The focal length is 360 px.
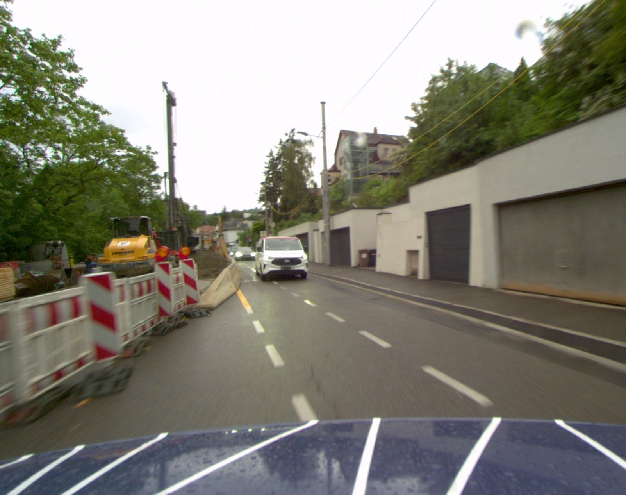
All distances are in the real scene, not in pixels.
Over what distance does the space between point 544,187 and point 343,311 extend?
531cm

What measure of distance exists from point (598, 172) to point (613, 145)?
0.50m

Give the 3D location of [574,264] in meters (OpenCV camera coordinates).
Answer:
(5.27, 0.34, 6.31)

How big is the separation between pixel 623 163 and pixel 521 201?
2.40 meters

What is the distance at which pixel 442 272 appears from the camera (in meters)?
11.4

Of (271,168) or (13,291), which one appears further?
(271,168)

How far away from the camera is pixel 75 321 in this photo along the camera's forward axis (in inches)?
189

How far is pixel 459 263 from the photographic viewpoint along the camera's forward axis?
10.5 meters

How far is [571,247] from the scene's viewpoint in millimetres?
6361

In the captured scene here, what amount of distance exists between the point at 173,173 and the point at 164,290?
156 feet

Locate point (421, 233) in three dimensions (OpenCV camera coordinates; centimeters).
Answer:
(399, -51, 1234)

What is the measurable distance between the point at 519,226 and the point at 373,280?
21.5 ft

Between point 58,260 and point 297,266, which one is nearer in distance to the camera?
point 297,266

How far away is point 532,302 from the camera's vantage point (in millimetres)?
7212

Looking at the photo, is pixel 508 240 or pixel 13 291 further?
pixel 13 291

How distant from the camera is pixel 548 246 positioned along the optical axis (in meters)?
6.98

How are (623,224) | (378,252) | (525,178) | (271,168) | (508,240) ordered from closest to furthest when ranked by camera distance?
(623,224)
(525,178)
(508,240)
(378,252)
(271,168)

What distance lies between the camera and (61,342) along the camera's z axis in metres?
4.64

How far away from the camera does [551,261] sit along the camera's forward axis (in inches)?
269

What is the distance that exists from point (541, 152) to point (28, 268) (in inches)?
843

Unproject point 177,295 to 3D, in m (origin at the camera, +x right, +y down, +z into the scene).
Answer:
(-2.70, 0.99, 8.07)

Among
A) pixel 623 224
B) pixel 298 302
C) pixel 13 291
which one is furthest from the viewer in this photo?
pixel 13 291

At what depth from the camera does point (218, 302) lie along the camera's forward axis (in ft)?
33.0
